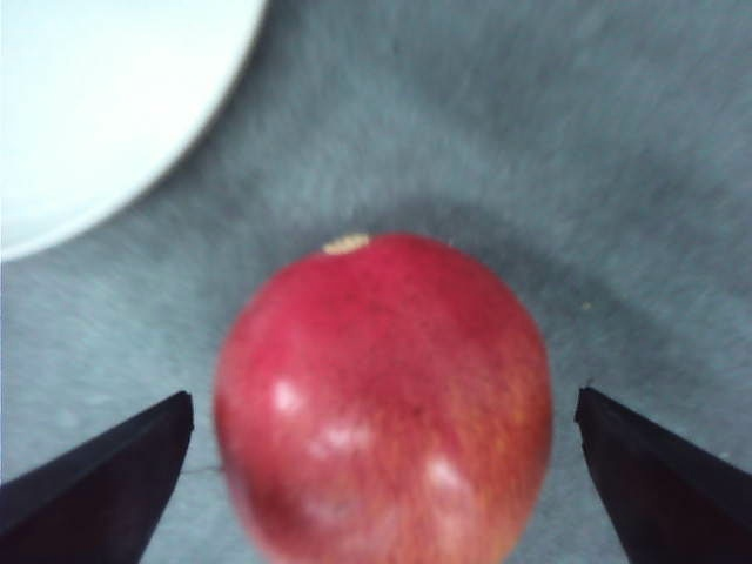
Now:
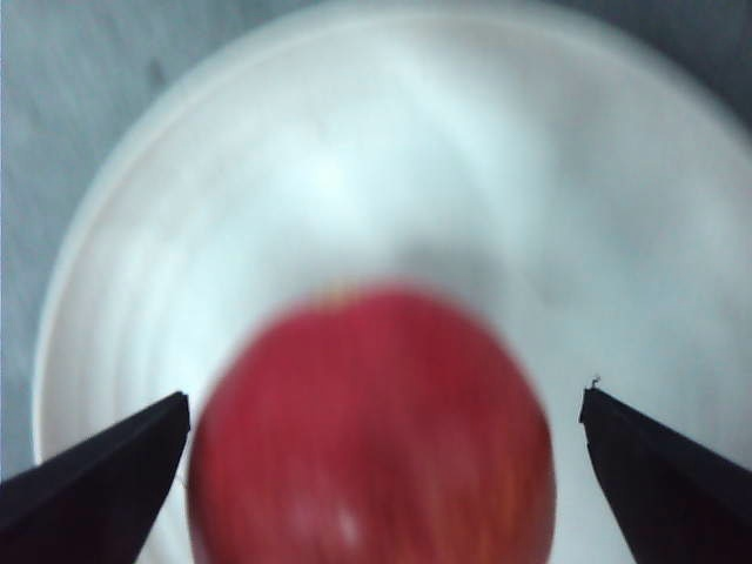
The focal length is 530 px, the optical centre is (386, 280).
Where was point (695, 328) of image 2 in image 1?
out of view
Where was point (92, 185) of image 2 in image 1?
out of view
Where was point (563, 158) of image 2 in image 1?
out of view
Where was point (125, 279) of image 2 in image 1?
out of view
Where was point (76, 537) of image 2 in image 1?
on the gripper
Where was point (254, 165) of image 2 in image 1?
out of view
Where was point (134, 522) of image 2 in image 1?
on the gripper
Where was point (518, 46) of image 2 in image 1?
out of view
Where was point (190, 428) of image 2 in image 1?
on the gripper
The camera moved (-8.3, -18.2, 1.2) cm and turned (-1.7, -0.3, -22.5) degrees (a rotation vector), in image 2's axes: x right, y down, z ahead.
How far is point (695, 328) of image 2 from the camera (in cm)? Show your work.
Same point in image 1: out of view, so can't triangulate
Depth ≈ 14.5 cm
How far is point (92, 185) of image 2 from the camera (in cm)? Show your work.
Same point in image 1: out of view, so can't triangulate
Depth ≈ 15.9 cm
